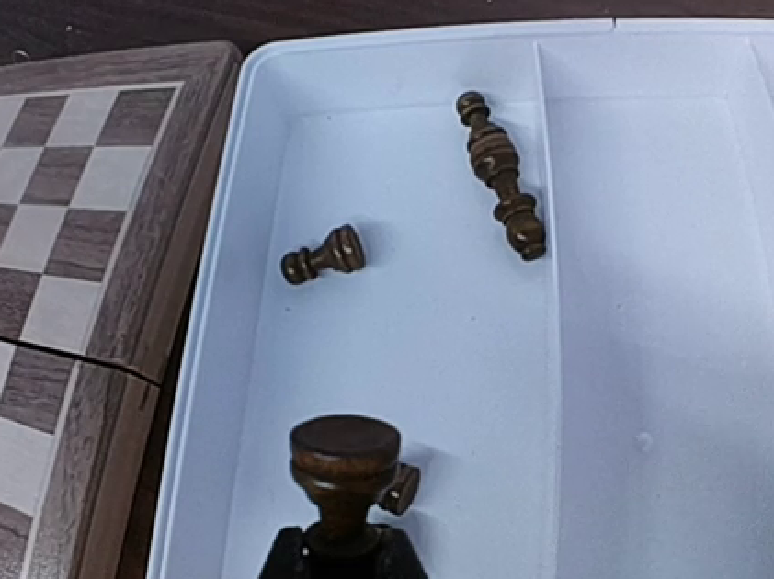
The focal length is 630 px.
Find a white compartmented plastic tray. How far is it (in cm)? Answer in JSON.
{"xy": [629, 500], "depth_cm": 15.7}
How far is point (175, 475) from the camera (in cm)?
16.0
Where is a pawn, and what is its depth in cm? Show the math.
Pixel: (341, 252)
Edge pixels: (287, 279), (359, 243)
Size in the image = sqrt((359 - 287)**2 + (279 - 243)**2) = 80 px
Physical size ~ 2.8 cm
Distance = focal length * physical size / size in the image = 630 * 2.8 / 80 = 22.1 cm
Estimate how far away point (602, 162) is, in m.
0.209
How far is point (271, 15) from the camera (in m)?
0.297
